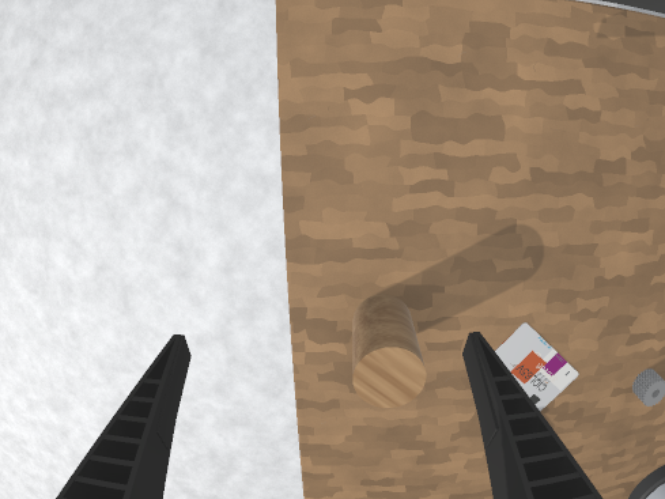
**How far from the camera would you say the card at pixel (x=536, y=365) is?
[A] 71.9 centimeters [B] 35.0 centimeters**
B

**How far off is the gear at pixel (x=649, y=388) from whoever took this picture?
[A] 33.1 centimeters [B] 137.6 centimeters [C] 67.5 centimeters**
A

**How much further from the camera does pixel (x=207, y=282) appear to be than pixel (x=635, y=79)?
[A] 37.4 centimeters [B] 78.4 centimeters**
B

**Which lies at a shorter distance from the camera: pixel (x=552, y=4) or pixel (x=157, y=203)?
[A] pixel (x=552, y=4) [B] pixel (x=157, y=203)**
A

